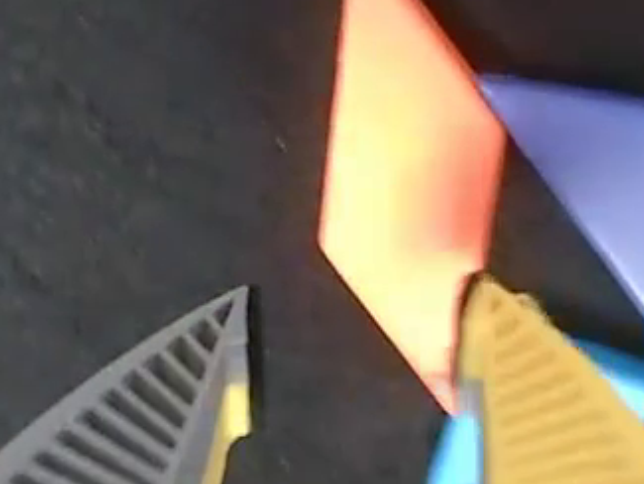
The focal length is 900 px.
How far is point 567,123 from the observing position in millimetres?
127

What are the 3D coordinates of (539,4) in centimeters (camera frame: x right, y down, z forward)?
(2.9, -3.2, 12.0)

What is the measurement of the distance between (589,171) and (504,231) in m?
0.017

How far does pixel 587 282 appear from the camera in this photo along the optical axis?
14.0 cm

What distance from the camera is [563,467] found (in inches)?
3.73

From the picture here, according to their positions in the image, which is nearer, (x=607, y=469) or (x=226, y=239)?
(x=607, y=469)

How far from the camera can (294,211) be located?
0.136m

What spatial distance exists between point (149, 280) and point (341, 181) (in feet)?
0.116

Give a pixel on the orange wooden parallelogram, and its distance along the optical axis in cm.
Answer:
(409, 157), 13.5 cm

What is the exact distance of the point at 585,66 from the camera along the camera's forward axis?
0.123 meters

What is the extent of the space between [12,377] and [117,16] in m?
0.068

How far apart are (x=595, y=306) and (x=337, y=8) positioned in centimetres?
6.1

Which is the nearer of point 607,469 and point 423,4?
point 607,469

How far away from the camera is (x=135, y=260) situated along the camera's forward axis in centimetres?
14.5

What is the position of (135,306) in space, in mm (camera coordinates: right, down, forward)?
(-30, 10, 148)

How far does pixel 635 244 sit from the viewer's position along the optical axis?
13.1cm

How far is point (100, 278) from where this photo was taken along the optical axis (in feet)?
0.483

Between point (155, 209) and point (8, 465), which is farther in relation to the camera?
point (155, 209)
